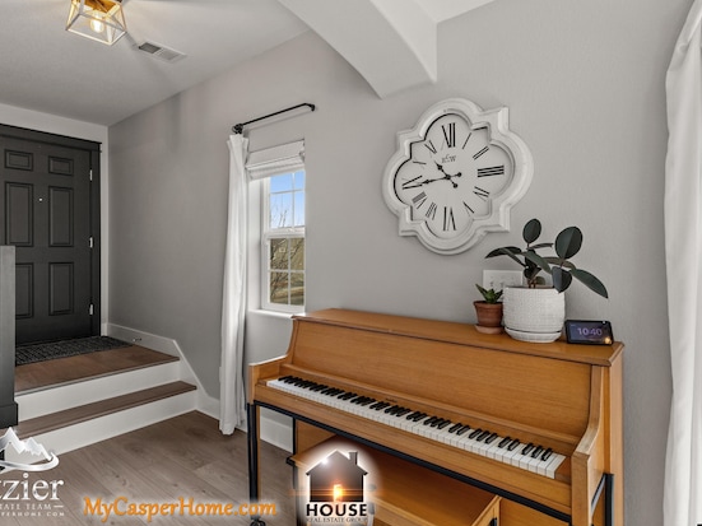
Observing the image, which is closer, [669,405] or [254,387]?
[669,405]

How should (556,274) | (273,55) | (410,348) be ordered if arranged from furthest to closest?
1. (273,55)
2. (410,348)
3. (556,274)

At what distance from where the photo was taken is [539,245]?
1.73 metres

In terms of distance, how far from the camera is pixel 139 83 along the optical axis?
344 cm

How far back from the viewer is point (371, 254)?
244 cm

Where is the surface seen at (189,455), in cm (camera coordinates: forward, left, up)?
(277, 108, -128)

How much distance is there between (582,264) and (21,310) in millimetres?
4788

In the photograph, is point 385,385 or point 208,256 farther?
point 208,256

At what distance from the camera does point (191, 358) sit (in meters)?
3.64

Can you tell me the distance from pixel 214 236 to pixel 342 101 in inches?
61.1

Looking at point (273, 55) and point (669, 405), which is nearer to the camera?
point (669, 405)

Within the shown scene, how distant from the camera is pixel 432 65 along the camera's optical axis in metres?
2.15

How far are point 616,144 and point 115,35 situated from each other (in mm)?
2717

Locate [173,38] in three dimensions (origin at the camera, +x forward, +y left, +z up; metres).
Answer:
(2.74, 1.17, 1.48)

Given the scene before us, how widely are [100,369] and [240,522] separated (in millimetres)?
1973

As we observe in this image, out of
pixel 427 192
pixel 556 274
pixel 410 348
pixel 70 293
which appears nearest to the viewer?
pixel 556 274

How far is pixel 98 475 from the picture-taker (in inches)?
98.9

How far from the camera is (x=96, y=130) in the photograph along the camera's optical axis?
452cm

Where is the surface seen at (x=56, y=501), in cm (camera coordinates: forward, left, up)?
(227, 162, -131)

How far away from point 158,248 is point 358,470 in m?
3.07

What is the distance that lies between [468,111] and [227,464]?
8.20ft

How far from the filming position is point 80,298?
4.44 meters

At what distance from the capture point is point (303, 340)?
221cm
